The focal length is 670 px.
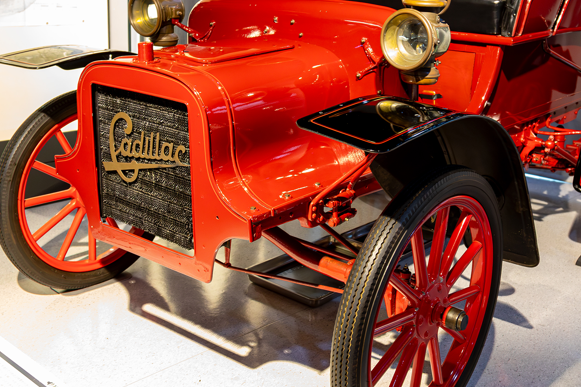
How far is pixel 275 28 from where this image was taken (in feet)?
7.86

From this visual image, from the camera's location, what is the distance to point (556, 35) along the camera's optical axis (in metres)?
2.79

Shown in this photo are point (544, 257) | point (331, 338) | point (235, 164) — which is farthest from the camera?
point (544, 257)

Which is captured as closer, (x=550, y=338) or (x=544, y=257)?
(x=550, y=338)

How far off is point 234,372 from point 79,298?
2.60 ft

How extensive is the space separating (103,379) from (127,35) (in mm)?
2280

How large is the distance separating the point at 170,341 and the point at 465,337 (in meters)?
1.02

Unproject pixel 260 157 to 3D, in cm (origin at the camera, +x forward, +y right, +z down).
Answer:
(198, -9, -11)

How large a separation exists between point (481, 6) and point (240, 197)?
1282mm

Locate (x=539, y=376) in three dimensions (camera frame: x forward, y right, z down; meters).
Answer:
(2.24, 0.83, 0.61)

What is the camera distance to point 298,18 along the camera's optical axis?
233cm

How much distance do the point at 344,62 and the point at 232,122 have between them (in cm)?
53

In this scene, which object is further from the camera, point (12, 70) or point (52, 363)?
point (12, 70)

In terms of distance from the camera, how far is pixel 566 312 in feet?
8.73

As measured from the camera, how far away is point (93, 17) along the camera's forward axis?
3770 millimetres

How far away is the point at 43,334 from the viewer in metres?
2.40

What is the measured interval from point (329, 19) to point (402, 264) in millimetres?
1208

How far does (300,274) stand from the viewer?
2.80m

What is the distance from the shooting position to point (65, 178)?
2.28 m

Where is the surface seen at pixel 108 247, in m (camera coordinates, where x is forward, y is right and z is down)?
(3.05, -0.81, 0.24)

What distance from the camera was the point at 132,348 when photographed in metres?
2.35

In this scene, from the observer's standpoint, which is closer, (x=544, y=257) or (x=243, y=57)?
(x=243, y=57)

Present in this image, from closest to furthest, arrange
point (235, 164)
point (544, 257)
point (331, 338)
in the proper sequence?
point (235, 164) → point (331, 338) → point (544, 257)
